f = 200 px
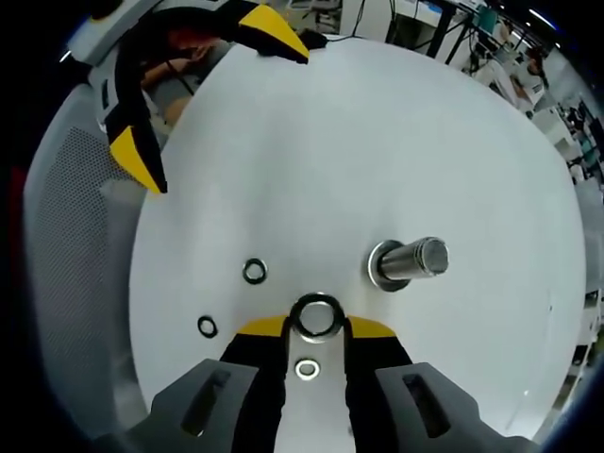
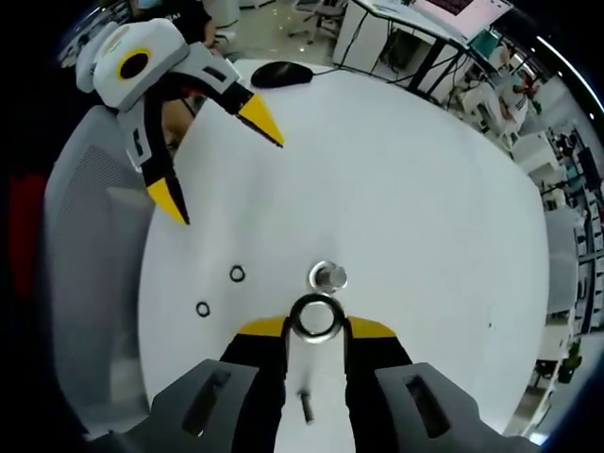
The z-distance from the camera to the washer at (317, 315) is 21.0cm.
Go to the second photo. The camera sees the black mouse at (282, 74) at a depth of 26.0cm.
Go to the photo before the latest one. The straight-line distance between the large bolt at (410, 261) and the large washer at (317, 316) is 7.7cm.
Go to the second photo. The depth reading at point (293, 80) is 27.6cm.
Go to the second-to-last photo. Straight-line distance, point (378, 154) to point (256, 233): 12.5cm.
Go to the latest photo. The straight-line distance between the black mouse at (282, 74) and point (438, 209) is 33.7cm.
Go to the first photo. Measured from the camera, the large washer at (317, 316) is 13.2cm away.
